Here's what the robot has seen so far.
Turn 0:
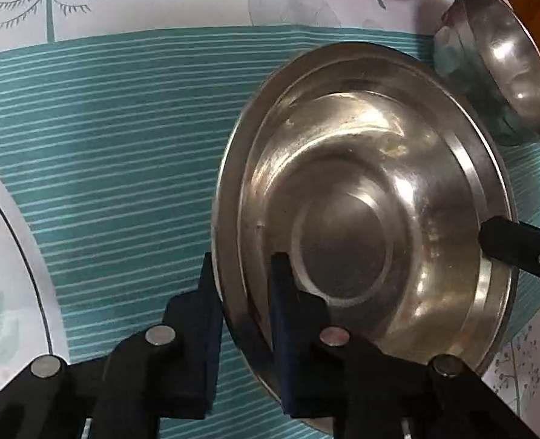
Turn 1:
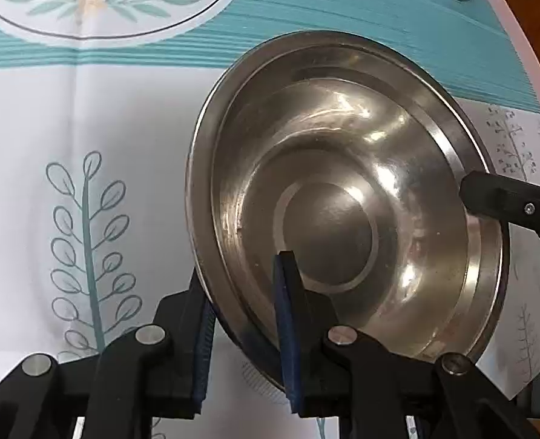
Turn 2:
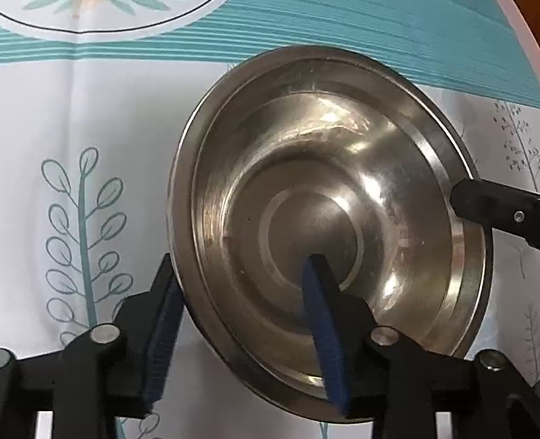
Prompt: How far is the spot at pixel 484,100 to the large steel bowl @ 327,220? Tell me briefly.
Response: Straight line: 23.1 cm.

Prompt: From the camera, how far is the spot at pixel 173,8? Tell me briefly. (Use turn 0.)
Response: 15.7 cm, roughly.

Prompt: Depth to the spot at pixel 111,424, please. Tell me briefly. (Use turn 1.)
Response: 5.4 cm.

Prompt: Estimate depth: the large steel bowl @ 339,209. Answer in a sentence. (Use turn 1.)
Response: The large steel bowl @ 339,209 sits about 17.6 cm away.

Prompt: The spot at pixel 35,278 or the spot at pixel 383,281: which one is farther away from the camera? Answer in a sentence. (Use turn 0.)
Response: I'd go with the spot at pixel 383,281.

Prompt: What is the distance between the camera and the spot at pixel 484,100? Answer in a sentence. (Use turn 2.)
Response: That's 28.5 cm.

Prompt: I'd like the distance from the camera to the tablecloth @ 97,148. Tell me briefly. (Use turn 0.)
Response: Roughly 13.5 cm from the viewpoint.

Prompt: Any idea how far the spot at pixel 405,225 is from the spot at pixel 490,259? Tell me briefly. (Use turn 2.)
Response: Around 4.6 cm.

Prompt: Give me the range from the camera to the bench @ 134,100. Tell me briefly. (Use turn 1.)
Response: Estimated at 16.7 cm.

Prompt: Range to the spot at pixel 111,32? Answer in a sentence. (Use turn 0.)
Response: Its depth is about 14.3 cm.

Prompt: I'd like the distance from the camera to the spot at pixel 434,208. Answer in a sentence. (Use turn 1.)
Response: It's roughly 17.7 cm from the lens.

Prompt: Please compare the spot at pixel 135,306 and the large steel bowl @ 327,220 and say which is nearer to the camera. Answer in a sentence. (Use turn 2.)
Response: The spot at pixel 135,306 is closest.

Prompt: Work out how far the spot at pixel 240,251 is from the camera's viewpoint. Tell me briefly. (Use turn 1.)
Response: Somewhere near 14.7 cm.

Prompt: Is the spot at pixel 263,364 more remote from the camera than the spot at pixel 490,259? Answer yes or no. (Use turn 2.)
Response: no

